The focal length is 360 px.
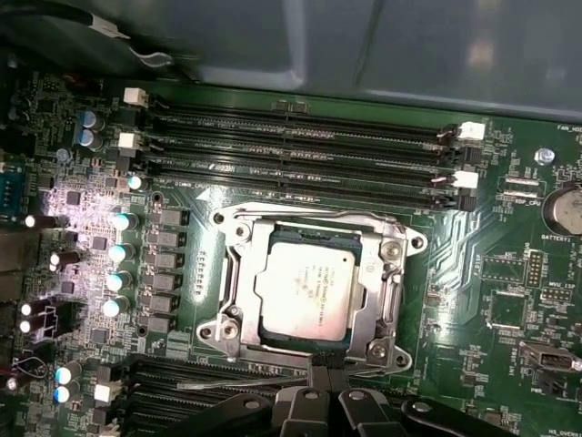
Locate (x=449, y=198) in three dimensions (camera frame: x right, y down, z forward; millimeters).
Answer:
(69, -11, 155)

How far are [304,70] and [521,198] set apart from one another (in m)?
0.115

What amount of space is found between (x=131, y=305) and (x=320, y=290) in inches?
3.70

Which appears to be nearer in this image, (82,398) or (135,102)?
(135,102)

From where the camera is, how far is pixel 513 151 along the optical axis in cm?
16.5

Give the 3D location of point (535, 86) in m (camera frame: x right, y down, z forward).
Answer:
(0.095, -0.053, 0.137)

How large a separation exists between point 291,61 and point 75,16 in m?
0.079

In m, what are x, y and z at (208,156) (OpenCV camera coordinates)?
(-0.039, -0.033, 0.173)

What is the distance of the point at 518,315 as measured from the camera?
0.166 metres

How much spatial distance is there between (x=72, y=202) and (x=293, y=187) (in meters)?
0.111

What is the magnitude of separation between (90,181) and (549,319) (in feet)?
0.753

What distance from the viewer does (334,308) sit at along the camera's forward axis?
16.3cm

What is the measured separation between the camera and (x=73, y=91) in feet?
0.588

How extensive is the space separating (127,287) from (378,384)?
130mm

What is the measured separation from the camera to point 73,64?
16.4 centimetres

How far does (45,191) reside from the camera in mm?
180

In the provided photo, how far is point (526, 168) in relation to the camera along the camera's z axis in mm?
165

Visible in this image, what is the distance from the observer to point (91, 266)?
179mm

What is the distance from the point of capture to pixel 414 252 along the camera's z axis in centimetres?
16.7
